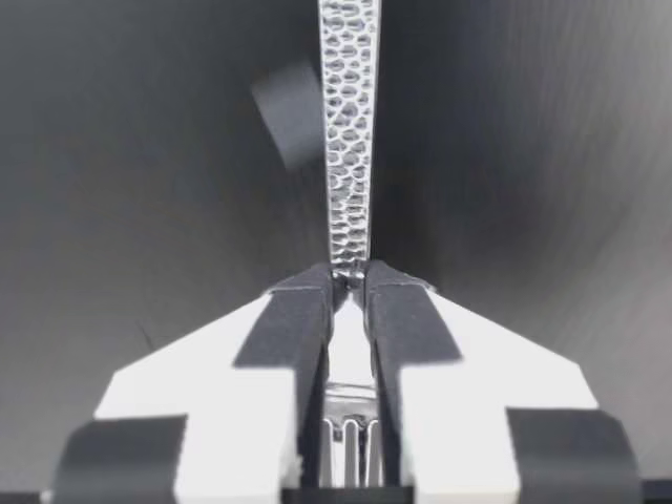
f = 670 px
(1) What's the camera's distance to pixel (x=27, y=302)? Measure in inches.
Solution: Looking through the camera, pixel (x=27, y=302) is about 8.6 inches away.
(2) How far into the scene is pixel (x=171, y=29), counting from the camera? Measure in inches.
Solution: The camera depth at pixel (x=171, y=29) is 7.4 inches.
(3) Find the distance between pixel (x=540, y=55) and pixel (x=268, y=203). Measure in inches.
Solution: The segment joining pixel (x=540, y=55) and pixel (x=268, y=203) has a length of 3.6 inches.
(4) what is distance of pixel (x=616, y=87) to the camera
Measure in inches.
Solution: Looking through the camera, pixel (x=616, y=87) is about 7.5 inches away.
